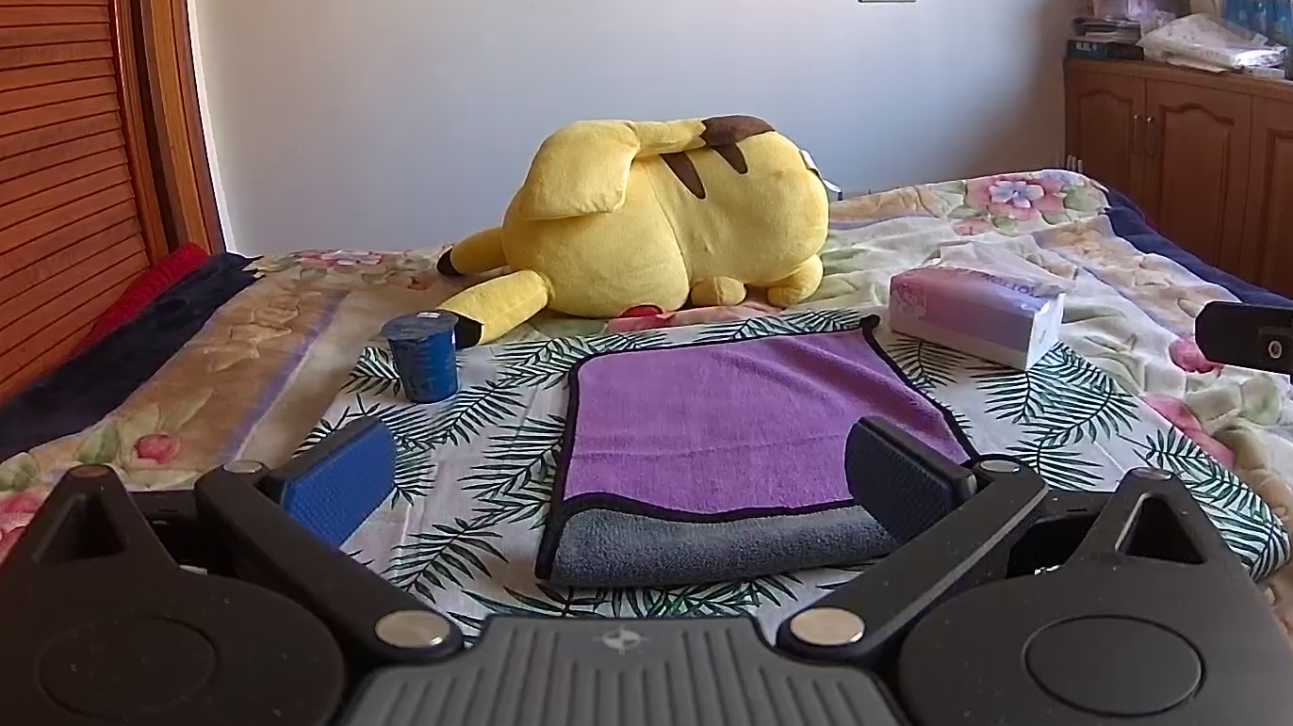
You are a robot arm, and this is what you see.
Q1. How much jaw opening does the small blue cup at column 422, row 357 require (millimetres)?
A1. Around 57 mm, I'd say.

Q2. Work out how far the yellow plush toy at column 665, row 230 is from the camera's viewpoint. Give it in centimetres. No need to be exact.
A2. Roughly 78 cm.

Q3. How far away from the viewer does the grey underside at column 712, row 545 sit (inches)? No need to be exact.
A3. Depth: 14 in.

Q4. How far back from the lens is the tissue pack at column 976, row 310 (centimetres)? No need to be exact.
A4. Looks like 56 cm.

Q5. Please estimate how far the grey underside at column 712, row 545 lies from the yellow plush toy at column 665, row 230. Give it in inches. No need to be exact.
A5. About 18 in apart.

